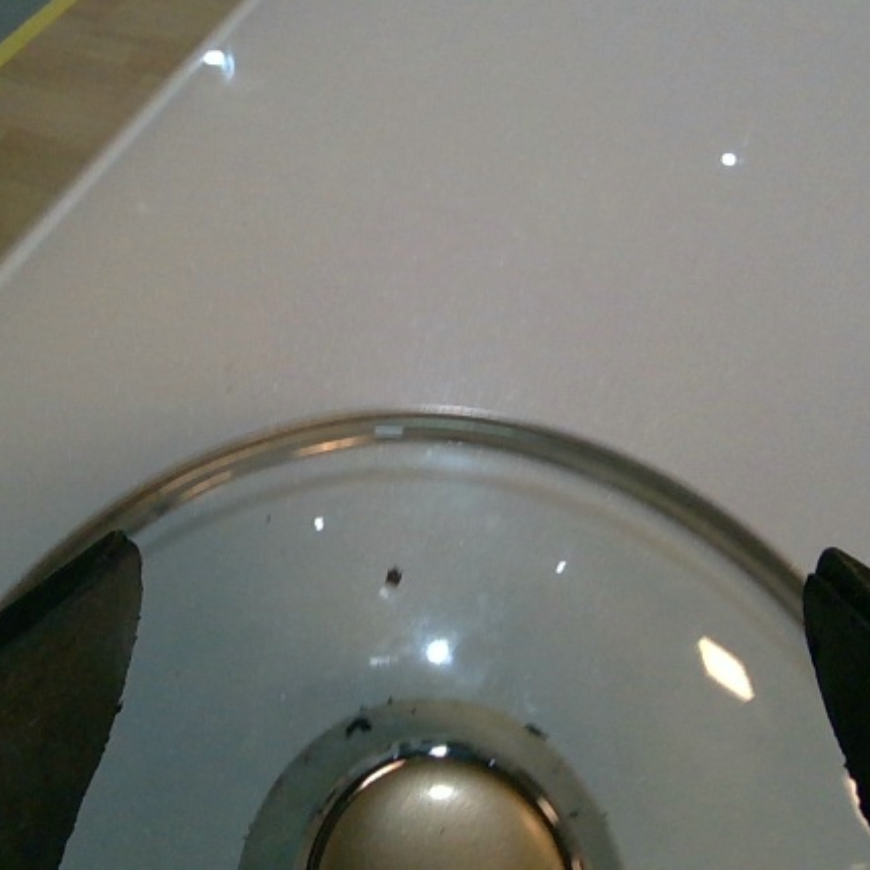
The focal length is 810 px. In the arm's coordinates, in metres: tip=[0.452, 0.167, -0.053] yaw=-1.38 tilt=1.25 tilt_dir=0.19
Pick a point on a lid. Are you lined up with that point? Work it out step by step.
Lid: at (418, 570)
Spot straight below the gripper: (419, 808)
Offset right in the image ≈ 0.001 m
Offset up in the image ≈ 0.056 m
Image right, in the arm's axes = (cos(yaw), sin(yaw)) = (cos(-1.38), sin(-1.38)) = (0.190, -0.982)
Image up, in the arm's axes = (-sin(yaw), cos(yaw)) = (0.982, 0.190)
Move = offset right × image right + offset up × image up = 0.001 × (0.190, -0.982) + 0.056 × (0.982, 0.190) = (0.055, 0.010) m
Goal = tip + move = (0.452, 0.167) + (0.055, 0.010) = (0.507, 0.177) m
Length of the move = √(0.055² + 0.010²) = 0.056 m
Lined up (within 0.02 m)? 0.056 ≥ 0.02, so no
